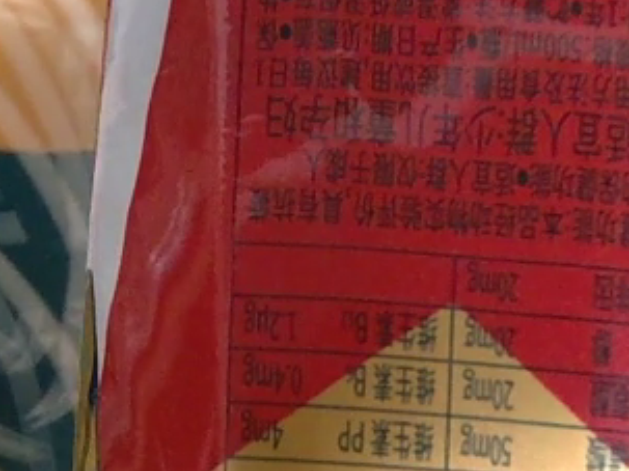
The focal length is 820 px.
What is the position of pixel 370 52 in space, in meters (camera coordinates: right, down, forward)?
(0.005, -0.016, 0.074)

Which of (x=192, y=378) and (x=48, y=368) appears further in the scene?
(x=48, y=368)

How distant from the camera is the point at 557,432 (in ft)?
0.219

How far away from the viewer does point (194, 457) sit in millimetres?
70

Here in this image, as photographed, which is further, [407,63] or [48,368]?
[48,368]

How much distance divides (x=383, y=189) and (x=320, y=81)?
0.43 inches

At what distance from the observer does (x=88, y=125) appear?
1.065 ft

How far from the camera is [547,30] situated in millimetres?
73

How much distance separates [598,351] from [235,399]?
0.031m

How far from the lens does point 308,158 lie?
0.073 meters

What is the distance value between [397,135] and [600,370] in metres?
0.027

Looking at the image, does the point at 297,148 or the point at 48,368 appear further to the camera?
the point at 48,368

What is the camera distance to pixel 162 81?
7.7 cm

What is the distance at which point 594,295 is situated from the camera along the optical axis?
69mm

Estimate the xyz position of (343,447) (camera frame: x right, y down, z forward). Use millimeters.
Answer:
(2, 18, 68)

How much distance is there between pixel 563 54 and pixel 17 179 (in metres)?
0.294

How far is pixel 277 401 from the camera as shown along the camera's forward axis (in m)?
0.070

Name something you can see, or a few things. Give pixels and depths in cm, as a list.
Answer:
- red-labelled bottle (426, 254): 7.1 cm
